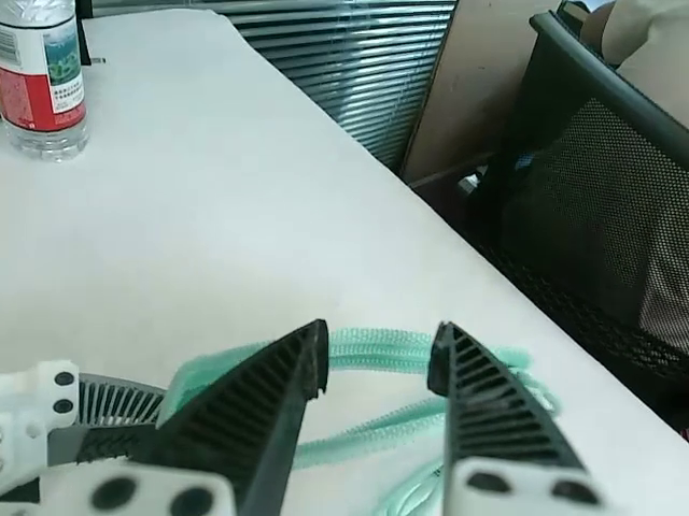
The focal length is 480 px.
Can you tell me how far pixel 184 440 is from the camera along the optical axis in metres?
0.085

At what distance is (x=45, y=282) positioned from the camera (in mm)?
340

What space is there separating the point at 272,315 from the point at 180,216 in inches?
4.73

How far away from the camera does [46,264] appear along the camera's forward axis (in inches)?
13.68

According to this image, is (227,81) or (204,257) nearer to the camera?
(204,257)

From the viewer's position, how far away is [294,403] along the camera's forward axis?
10.5 centimetres

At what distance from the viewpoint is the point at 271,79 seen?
0.577m

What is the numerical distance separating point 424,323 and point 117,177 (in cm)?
29.0

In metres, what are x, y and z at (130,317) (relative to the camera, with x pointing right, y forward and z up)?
(-0.157, 0.342, -0.042)

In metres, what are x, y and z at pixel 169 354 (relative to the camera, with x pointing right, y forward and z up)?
(-0.127, 0.334, -0.066)

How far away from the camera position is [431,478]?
334mm

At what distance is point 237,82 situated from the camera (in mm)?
552

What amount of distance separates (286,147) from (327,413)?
0.928 ft

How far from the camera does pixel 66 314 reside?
32.9 centimetres

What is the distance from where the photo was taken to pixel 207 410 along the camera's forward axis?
0.093 m

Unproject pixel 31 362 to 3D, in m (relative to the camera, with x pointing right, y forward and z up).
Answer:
(-0.202, 0.304, -0.065)

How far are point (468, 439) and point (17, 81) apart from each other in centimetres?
41.0

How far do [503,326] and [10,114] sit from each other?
0.439m

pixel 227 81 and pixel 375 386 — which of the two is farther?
pixel 227 81

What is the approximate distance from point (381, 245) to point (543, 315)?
0.548 ft

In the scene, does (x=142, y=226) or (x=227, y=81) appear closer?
(x=142, y=226)
